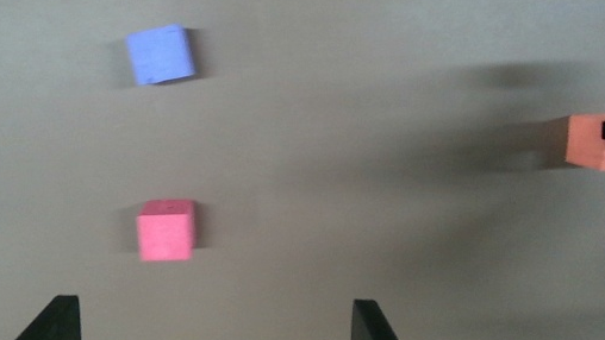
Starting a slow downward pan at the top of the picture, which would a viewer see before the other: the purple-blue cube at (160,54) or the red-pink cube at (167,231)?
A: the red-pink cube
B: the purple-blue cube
B

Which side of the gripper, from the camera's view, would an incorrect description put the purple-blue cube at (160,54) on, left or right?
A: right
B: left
A

